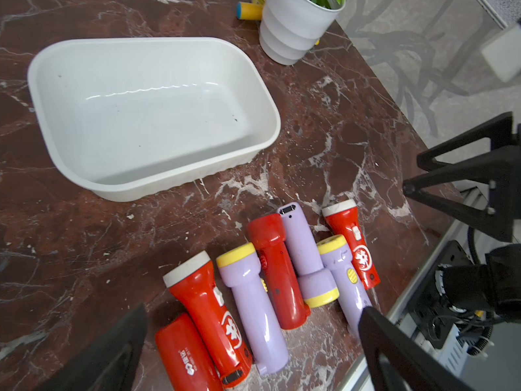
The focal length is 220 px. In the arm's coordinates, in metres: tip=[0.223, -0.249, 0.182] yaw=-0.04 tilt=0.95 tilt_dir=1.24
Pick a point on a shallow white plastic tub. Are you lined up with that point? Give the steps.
Shallow white plastic tub: at (156, 111)
Where the gripper would land if lowered straight down: (199, 308)
Error right in the image ~ -0.074 m
Error up in the image ~ 0.226 m
Image right, in the arm's axes = (cos(yaw), sin(yaw)) = (cos(-0.04), sin(-0.04)) = (0.999, -0.040)
Image up, in the arm's axes = (-sin(yaw), cos(yaw)) = (0.040, 0.999)
Move = error right * image right + error up * image up = -0.074 * (0.999, -0.040) + 0.226 * (0.040, 0.999) = (-0.065, 0.229) m
New position = tip + move = (0.223, -0.249) + (-0.065, 0.229) = (0.158, -0.020) m
Distance to move = sqrt((-0.065)**2 + 0.229**2) = 0.238 m
Lined up (within 0.02 m)? 0.238 >= 0.02, so no
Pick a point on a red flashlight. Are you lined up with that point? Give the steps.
Red flashlight: at (265, 229)
Where the gripper would land if lowered straight down: (199, 308)
Error right in the image ~ 0.068 m
Error up in the image ~ 0.077 m
Image right, in the arm's axes = (cos(yaw), sin(yaw)) = (cos(-0.04), sin(-0.04)) = (0.999, -0.040)
Image up, in the arm's axes = (-sin(yaw), cos(yaw)) = (0.040, 0.999)
Move = error right * image right + error up * image up = 0.068 * (0.999, -0.040) + 0.077 * (0.040, 0.999) = (0.071, 0.074) m
New position = tip + move = (0.223, -0.249) + (0.071, 0.074) = (0.294, -0.175) m
Distance to move = sqrt(0.071**2 + 0.074**2) = 0.103 m
Lined up (within 0.02 m)? 0.103 >= 0.02, so no
